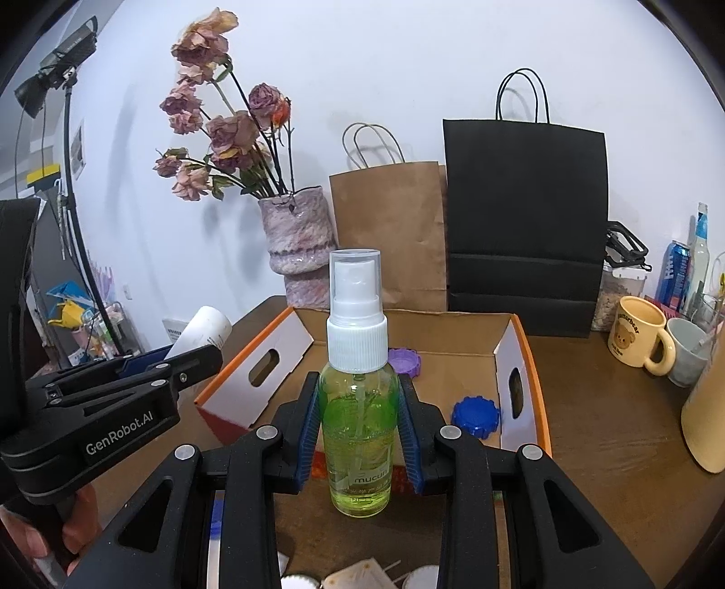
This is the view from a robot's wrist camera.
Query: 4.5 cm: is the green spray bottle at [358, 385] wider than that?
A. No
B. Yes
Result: A. No
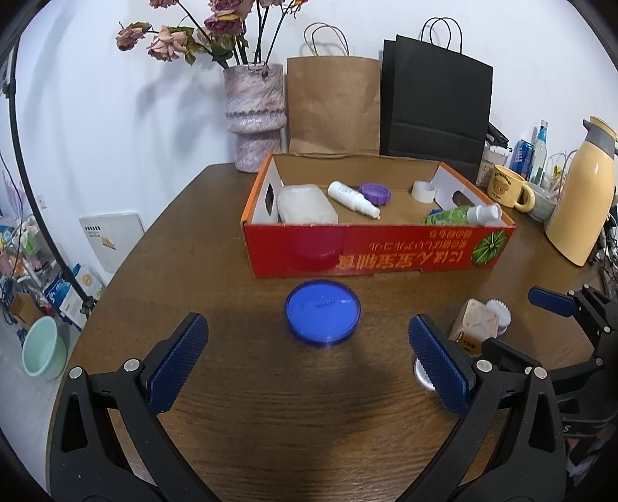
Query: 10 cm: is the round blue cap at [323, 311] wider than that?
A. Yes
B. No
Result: B. No
